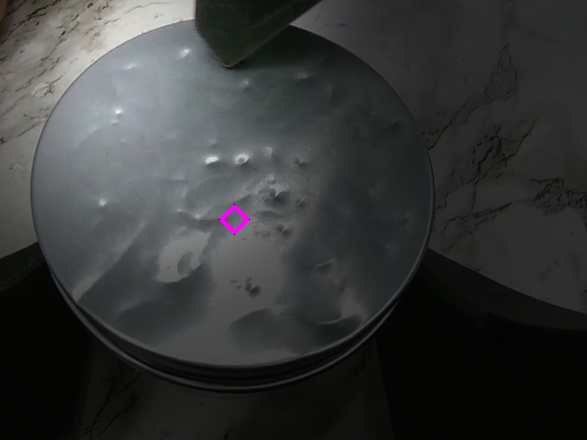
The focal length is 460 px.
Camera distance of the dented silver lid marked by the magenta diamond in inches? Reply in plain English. 3.4 inches.
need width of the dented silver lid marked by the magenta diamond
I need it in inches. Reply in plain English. That'd be about 3.1 inches.
